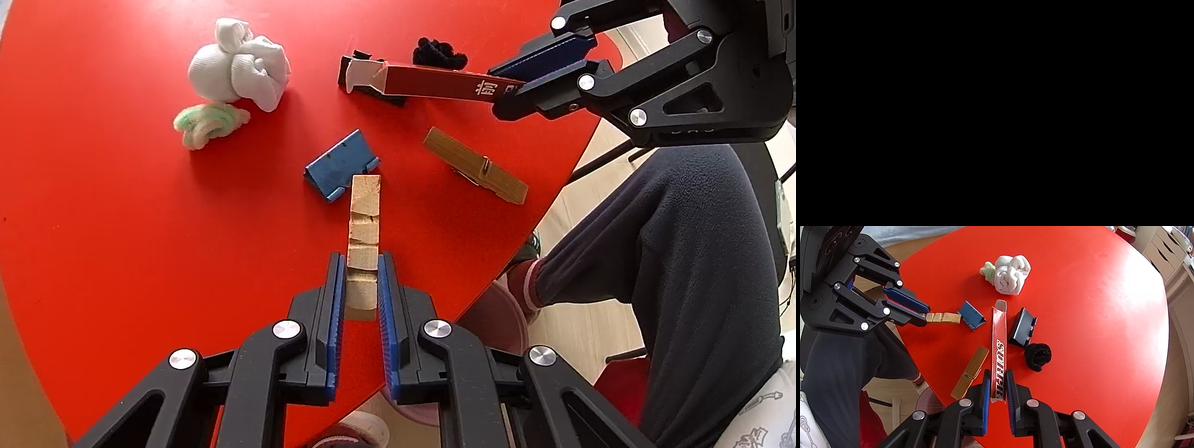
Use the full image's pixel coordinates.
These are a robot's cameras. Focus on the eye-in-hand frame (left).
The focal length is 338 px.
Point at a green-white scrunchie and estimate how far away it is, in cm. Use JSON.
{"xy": [210, 123], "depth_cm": 15.0}
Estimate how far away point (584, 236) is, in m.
0.338
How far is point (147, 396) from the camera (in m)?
0.051
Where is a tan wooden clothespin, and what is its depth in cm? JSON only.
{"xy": [476, 167], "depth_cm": 15.9}
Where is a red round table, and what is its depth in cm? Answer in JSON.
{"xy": [138, 194], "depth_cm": 14.9}
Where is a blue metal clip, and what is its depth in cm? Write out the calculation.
Pixel: (341, 165)
Edge pixels: (315, 187), (369, 147)
Size in pixels = √((369 − 315)² + (187 − 147)²) = 67 px
Actual size ≈ 3.2 cm
Distance = focal length × actual size ÷ size in pixels = 338 × 3.2 ÷ 67 = 16.1 cm
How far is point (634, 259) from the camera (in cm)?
24.2
